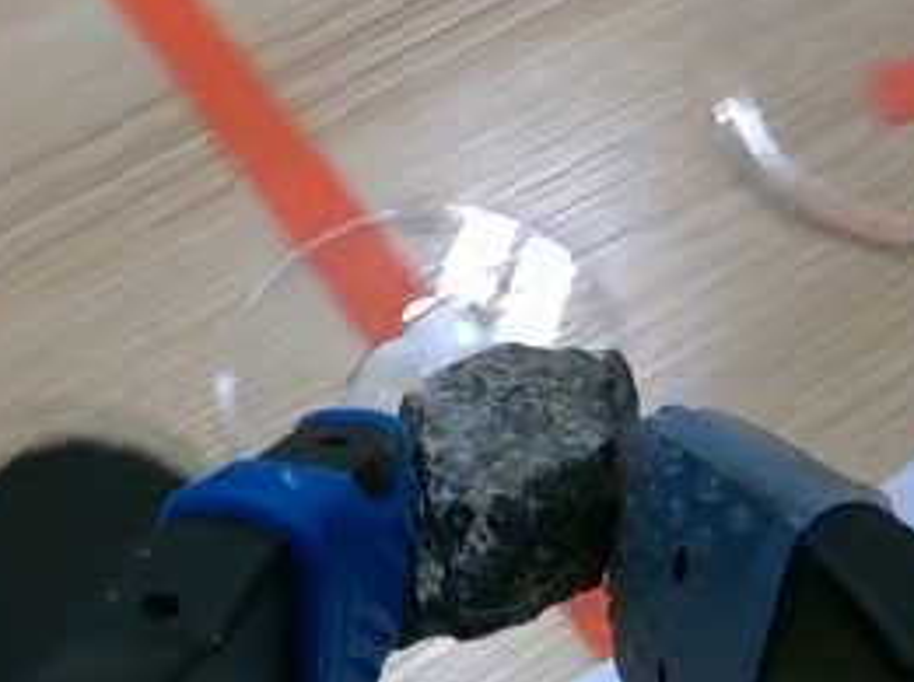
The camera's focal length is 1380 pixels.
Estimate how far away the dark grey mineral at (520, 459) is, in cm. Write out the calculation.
True span: about 3.1 cm
Edge pixels: (520, 347), (520, 620)
Apparent span = 620 - 347 = 273 px
Distance from the camera = focal length * true span / apparent span = 1380 * 3.1 / 273 = 15.7 cm
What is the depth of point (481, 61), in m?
0.353
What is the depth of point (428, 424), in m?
0.153
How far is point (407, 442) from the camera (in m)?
0.146
